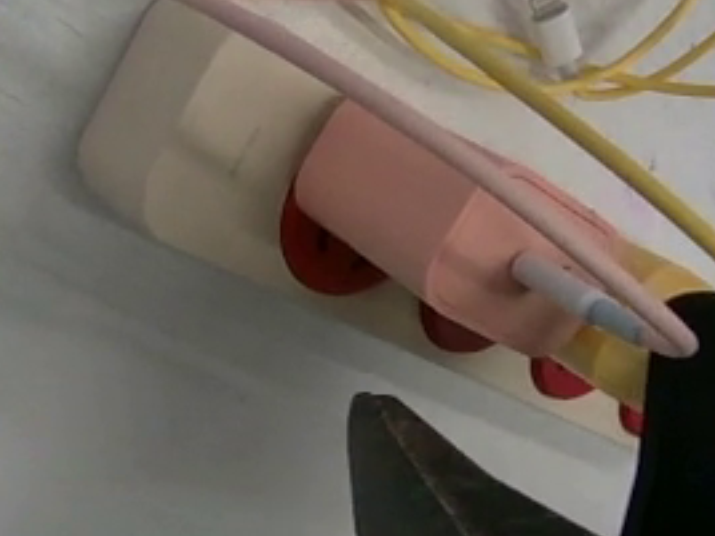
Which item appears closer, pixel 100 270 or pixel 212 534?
pixel 100 270

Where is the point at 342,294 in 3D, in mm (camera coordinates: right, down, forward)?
(-4, 6, 221)

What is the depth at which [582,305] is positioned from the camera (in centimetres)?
17.8

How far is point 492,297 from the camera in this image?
7.13 inches

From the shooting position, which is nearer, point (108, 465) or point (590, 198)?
point (108, 465)

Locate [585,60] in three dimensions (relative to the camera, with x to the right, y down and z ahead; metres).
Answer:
(0.058, -0.053, 0.283)

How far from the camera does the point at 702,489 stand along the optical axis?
0.171 metres

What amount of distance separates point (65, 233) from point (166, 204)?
0.109 feet

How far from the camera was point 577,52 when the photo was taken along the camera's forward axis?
0.870ft

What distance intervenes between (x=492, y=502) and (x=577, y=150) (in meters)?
0.204

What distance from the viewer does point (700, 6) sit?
300mm

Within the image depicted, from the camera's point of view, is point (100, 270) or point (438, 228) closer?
point (438, 228)

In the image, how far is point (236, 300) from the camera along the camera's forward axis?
0.244 meters

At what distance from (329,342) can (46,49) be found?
4.28 inches

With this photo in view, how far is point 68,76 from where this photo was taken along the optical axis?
7.80 inches

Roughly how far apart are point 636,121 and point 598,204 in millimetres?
25

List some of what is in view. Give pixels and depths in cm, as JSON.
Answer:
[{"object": "cream power strip", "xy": [193, 145], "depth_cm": 18.8}, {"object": "pink plug", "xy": [436, 212], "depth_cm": 17.4}]

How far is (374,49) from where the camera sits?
240mm
